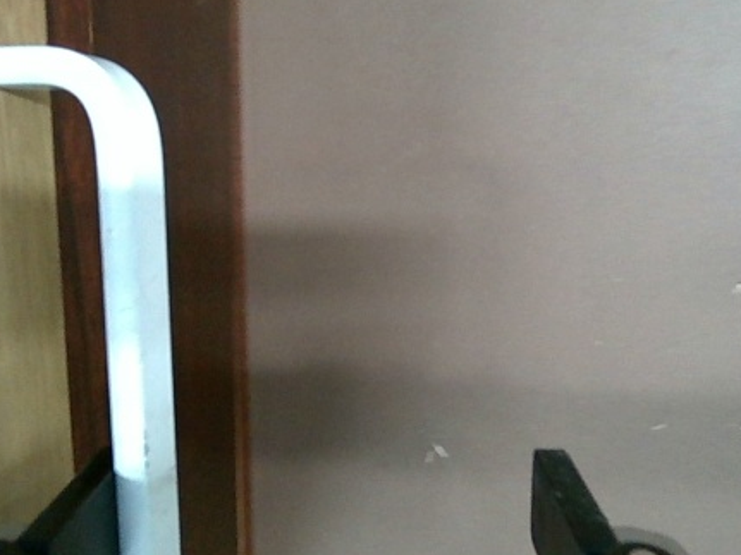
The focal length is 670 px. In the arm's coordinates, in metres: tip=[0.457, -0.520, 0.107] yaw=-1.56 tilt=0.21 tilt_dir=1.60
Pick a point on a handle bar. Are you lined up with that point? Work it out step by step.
Handle bar: pixel (140, 332)
Where the gripper would land: (414, 356)
Offset right in the image ≈ -0.027 m
Offset up in the image ≈ 0.046 m
Image right, in the arm's axes = (cos(yaw), sin(yaw)) = (cos(-1.56), sin(-1.56)) = (0.011, -1.000)
Image up, in the arm's axes = (-sin(yaw), cos(yaw)) = (1.000, 0.011)
Move = offset right · image right + offset up · image up = -0.027 · (0.011, -1.000) + 0.046 · (1.000, 0.011) = (0.046, 0.028) m
Goal = tip + move = (0.457, -0.520) + (0.046, 0.028) = (0.503, -0.492) m
Distance to move = √(0.046² + 0.028²) = 0.054 m
Lined up (within 0.02 m)? 0.054 ≥ 0.02, so no
